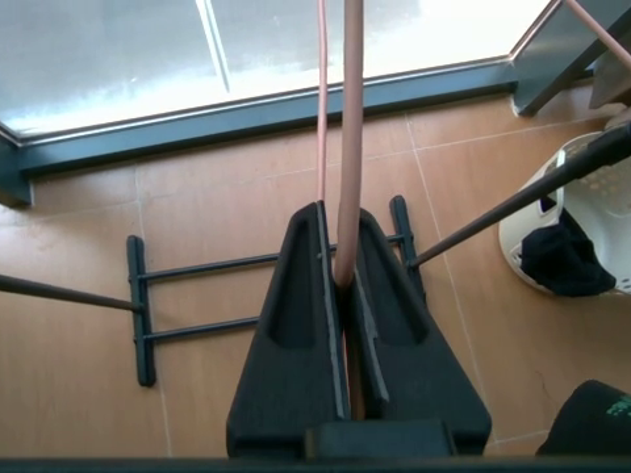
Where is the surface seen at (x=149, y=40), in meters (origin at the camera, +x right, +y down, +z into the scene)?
(-0.370, -0.437, 0.936)

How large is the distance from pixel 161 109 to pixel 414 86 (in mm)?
737

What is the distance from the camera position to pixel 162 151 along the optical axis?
1.225m

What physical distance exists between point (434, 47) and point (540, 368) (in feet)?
2.992

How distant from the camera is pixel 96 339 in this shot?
1.086 m

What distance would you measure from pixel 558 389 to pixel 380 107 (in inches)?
35.40

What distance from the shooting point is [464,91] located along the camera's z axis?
1.292 metres

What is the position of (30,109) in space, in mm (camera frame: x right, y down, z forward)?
(-734, -327, 1069)

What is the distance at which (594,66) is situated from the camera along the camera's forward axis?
127.4 centimetres

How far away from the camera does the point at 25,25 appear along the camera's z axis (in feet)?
2.685

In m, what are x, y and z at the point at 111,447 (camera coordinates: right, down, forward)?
(-0.504, 0.520, 1.027)

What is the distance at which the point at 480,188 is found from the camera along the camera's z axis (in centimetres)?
126.2

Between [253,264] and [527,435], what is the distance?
824 mm

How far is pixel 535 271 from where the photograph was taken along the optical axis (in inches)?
36.60

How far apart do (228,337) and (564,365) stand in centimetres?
88.3

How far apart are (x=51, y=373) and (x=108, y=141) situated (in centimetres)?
63.4

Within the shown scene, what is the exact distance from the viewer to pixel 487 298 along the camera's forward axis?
1.170 meters

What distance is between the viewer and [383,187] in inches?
48.85
